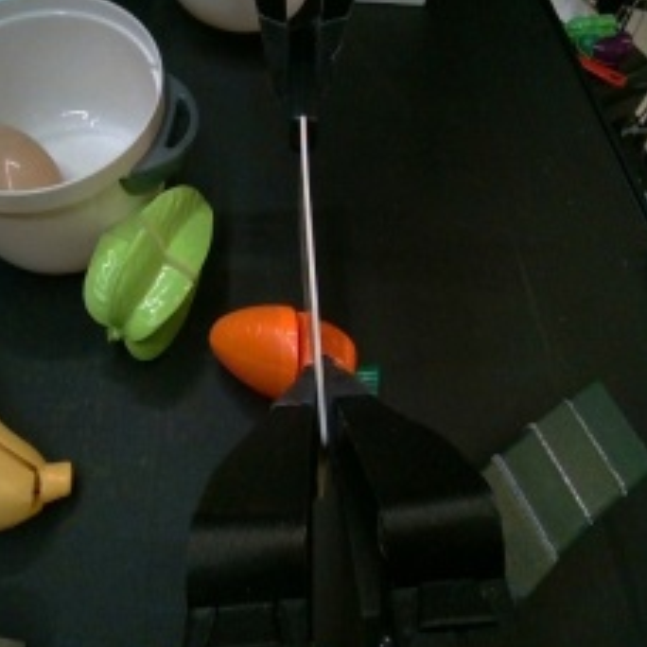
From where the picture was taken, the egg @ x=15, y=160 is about 21.3 cm away.
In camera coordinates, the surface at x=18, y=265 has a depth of 21.9 cm.
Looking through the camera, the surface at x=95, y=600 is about 17.8 cm away.
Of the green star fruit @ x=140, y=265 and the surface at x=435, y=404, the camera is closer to the green star fruit @ x=140, y=265.
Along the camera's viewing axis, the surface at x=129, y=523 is 19.2 cm out.
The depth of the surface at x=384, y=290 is 26.7 cm.
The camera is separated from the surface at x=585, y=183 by 33.8 cm.
